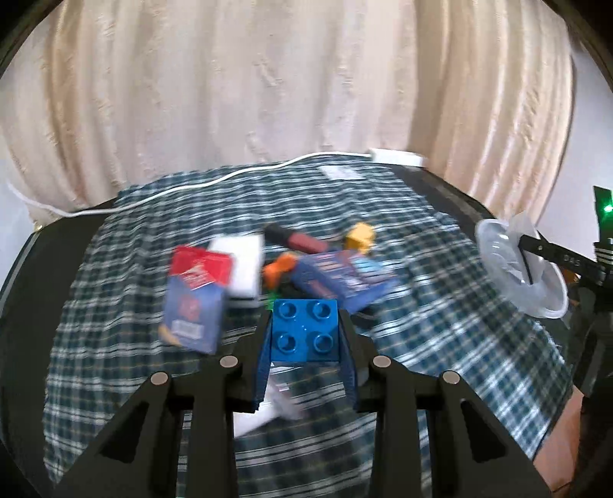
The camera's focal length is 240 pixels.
The scene depth at the dark red tube at column 295, row 238 is 29.0 centimetres.
The orange brick at column 282, row 268 has a depth from the camera of 23.2 centimetres.
A string stretched from the plaid cloth at column 115, row 314 to the yellow brick at column 360, row 236 would measure 31.1 centimetres.
In this photo, of the blue box at column 345, row 276 and the white sponge at column 241, row 268, the more distant one is the white sponge.
Straight-line distance, the blue four-stud brick at column 305, row 326 to the power strip at column 399, row 157: 60.3 centimetres.
Of the blue four-stud brick at column 305, row 326 and the yellow brick at column 360, row 236, the one in front from the camera's view is the blue four-stud brick.
The spot at pixel column 382, row 255 and the paper label at column 341, row 172 are 26.7 centimetres apart.
